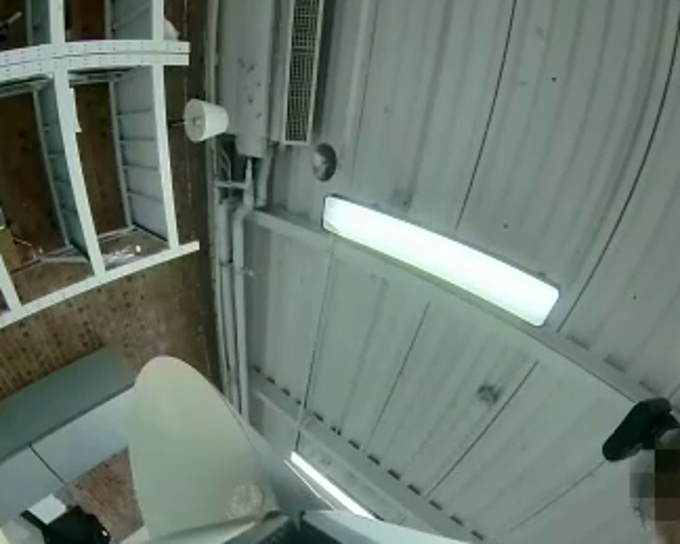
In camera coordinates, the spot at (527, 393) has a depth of 169 cm.
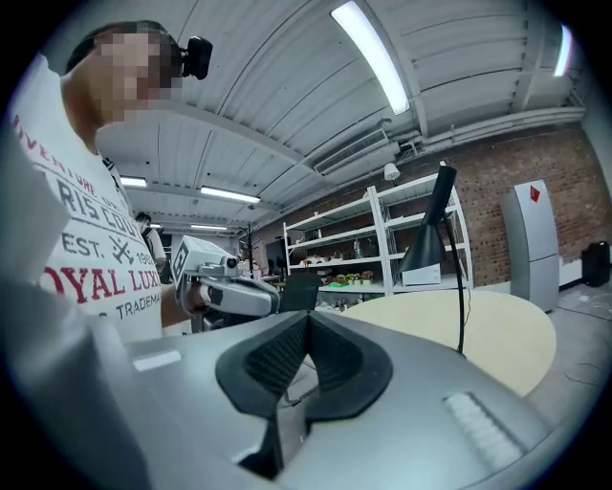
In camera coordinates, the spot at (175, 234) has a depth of 452 cm.
